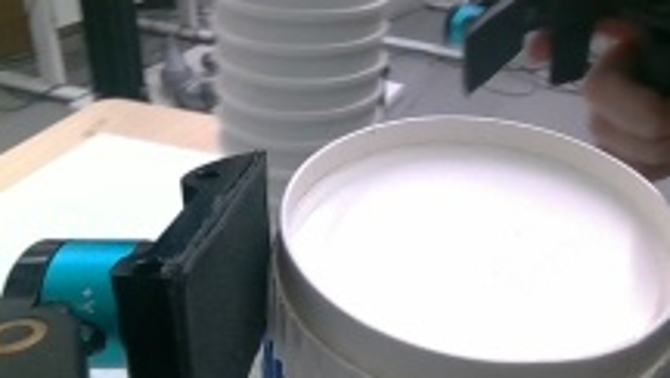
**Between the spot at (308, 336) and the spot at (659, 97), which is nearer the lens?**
spot at (308, 336)

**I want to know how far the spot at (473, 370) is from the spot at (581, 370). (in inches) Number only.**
0.5

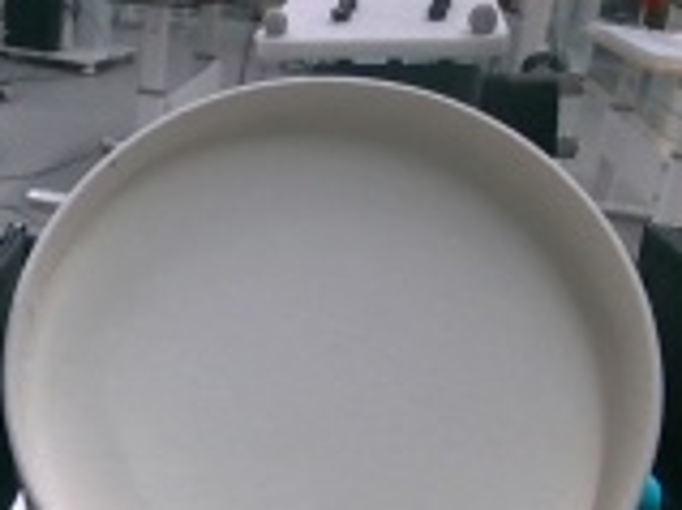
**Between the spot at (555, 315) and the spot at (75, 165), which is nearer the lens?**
spot at (555, 315)

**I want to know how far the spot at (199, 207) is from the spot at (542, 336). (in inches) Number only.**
1.4

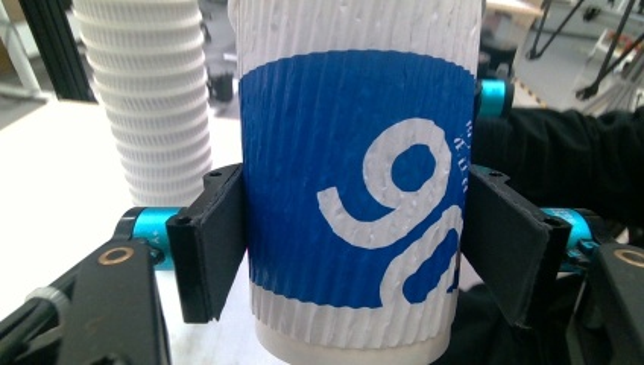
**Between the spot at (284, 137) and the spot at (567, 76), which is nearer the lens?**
spot at (284, 137)

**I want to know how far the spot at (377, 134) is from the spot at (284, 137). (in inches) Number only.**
0.8

